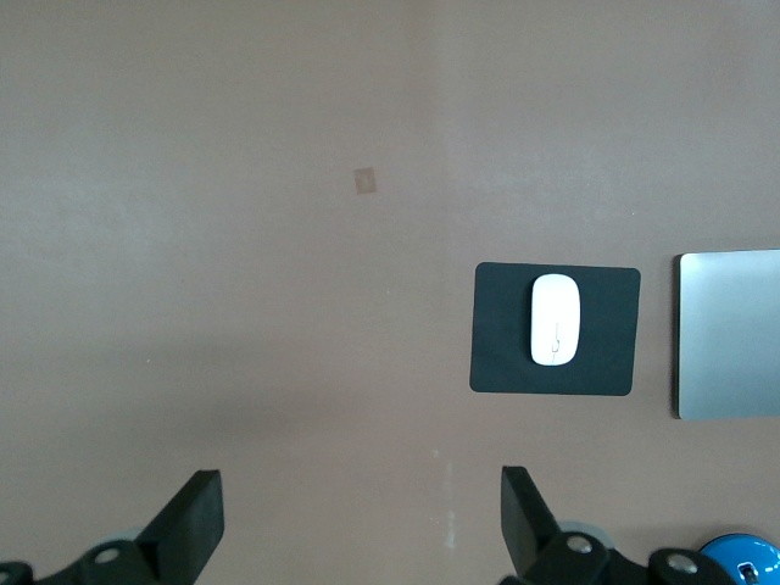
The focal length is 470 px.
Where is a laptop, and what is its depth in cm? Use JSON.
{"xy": [729, 334], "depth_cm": 59.3}
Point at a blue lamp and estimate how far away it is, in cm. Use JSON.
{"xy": [744, 558], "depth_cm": 59.7}
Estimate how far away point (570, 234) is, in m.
0.581
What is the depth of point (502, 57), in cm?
56.0
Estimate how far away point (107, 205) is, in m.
0.565
